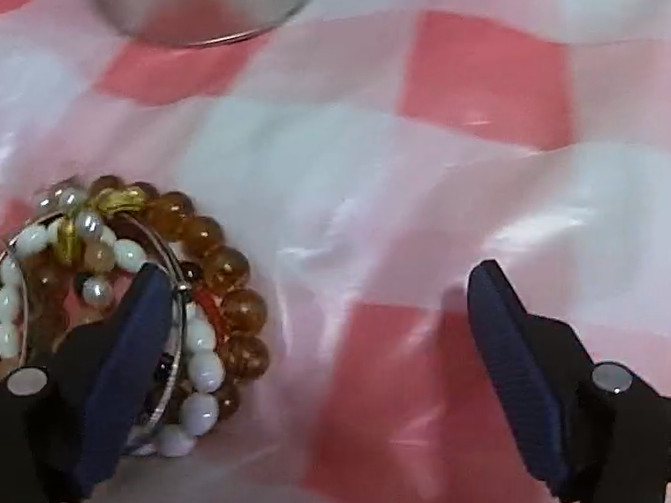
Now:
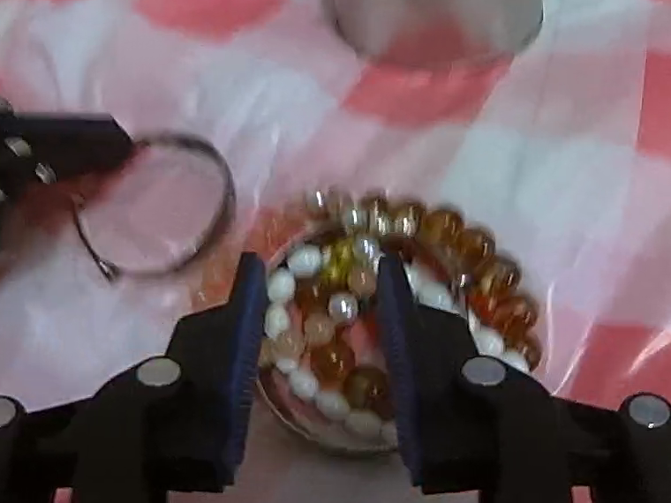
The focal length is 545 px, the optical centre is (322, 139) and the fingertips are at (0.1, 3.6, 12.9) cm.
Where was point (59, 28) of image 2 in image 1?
out of view
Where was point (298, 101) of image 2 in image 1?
[50, 85]
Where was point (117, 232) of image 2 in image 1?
out of view
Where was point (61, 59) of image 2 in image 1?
out of view
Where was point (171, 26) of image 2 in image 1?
out of view
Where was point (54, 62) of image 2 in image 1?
out of view
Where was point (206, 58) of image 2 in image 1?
out of view
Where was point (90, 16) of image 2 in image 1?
out of view
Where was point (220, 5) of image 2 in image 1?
out of view
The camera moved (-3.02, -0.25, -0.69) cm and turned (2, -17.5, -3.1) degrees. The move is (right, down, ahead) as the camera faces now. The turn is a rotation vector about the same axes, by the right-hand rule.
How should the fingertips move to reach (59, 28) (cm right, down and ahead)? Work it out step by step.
In image 1: out of view, so can't triangulate
Estimated depth: about 24.1 cm
Right of the camera: about -12.9 cm
Down from the camera: about -5.4 cm
Offset = (right, down, depth) - fingertips = (-12.9, -5.4, 24.1) - (0.1, 3.6, 12.9) = (-13.0, -9.0, 11.2) cm
Between the fingers? no
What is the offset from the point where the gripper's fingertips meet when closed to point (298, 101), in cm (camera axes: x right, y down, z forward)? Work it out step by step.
In image 1: (50, 85)
Lens distortion: too large to triangulate
Estimated depth: about 20.4 cm
Right of the camera = (x - centre x) * depth / focal length = (298 - 322) * 20.4 / 545 = -0.9 cm
Down from the camera = (y - centre y) * depth / focal length = (101 - 139) * 20.4 / 545 = -1.4 cm
Offset = (right, down, depth) - fingertips = (-0.9, -1.4, 20.4) - (0.1, 3.6, 12.9) = (-1.0, -5.0, 7.5) cm
Between the fingers? no
